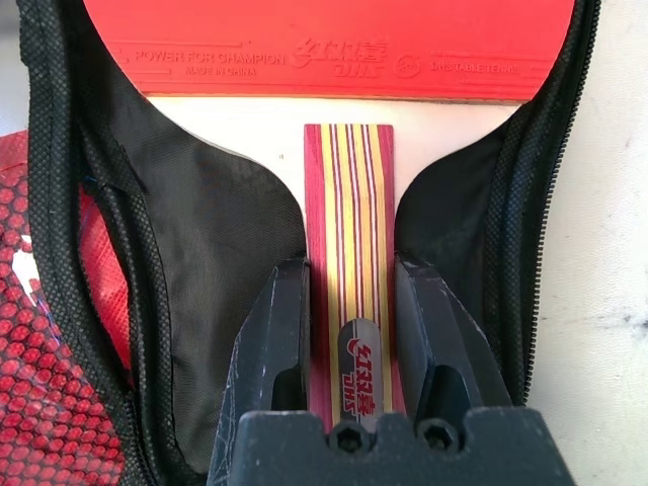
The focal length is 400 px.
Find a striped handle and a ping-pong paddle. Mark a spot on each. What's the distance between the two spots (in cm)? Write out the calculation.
Striped handle: pixel (347, 157), depth ≈ 10.5 cm
Ping-pong paddle: pixel (219, 65), depth ≈ 10.2 cm
Difference across the image ≈ 4.1 cm
Depth difference = 10.5 - 10.2 = 0.3 cm
Total distance = √(difference across the image² + depth difference²) = √(4.1² + 0.3²) = 4.1 cm
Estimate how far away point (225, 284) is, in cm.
12.1
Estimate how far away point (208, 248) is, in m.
0.121
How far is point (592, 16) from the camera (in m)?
0.119
